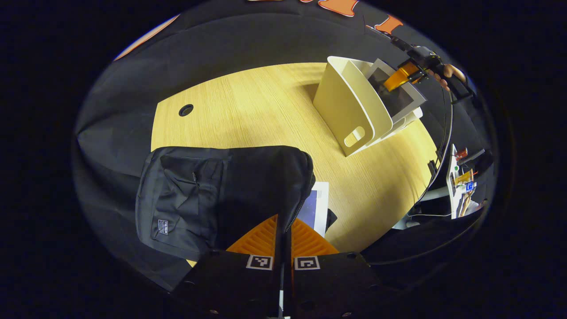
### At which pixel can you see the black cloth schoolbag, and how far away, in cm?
(221, 195), 25.9 cm

